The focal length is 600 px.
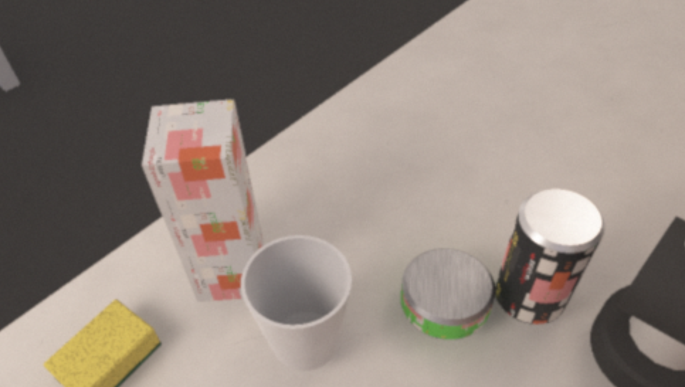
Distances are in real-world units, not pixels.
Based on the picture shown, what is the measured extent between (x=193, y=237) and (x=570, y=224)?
1.019 ft

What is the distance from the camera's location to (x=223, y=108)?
1.572ft

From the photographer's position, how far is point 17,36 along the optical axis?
213.3 centimetres

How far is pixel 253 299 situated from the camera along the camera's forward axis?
0.497 meters

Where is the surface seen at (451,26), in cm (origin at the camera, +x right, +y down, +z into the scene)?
(15.5, -23.9, 88.8)

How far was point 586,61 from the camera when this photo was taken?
0.823m

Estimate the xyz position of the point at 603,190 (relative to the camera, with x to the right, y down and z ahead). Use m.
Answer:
(0.282, -0.002, 0.673)

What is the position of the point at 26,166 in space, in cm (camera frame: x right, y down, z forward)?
(-92.0, -7.9, 168.6)

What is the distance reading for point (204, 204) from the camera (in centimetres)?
47.9

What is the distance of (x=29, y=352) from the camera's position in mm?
552

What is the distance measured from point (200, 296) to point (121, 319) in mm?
79

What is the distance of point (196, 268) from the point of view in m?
0.543

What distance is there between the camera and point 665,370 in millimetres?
496

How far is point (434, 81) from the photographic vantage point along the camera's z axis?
0.806 meters
